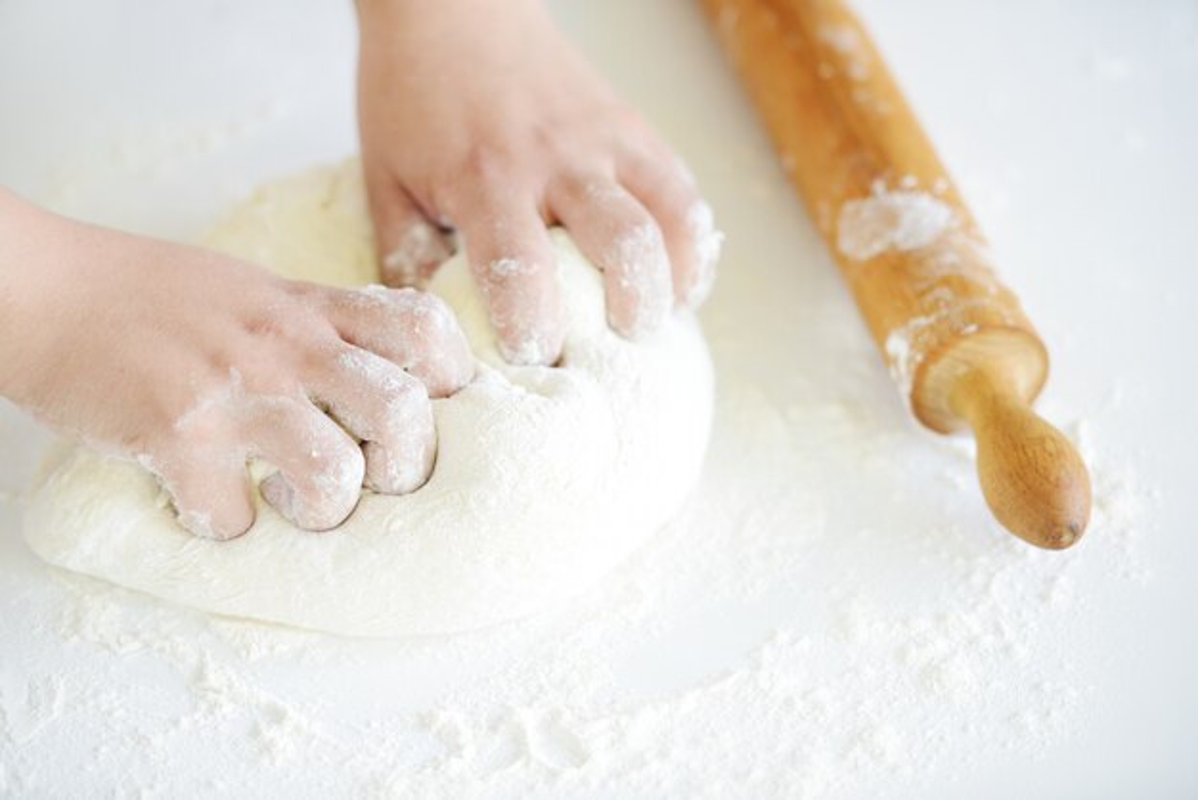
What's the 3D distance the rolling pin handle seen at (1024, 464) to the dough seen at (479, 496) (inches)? Around 6.7 inches
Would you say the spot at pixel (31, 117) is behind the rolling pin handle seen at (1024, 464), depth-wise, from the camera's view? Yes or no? Yes
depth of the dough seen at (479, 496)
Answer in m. Around 0.657 meters
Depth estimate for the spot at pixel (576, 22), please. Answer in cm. Around 90.1 centimeters
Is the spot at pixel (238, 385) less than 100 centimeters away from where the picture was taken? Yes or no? Yes
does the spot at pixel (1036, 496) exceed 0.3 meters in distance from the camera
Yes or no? Yes
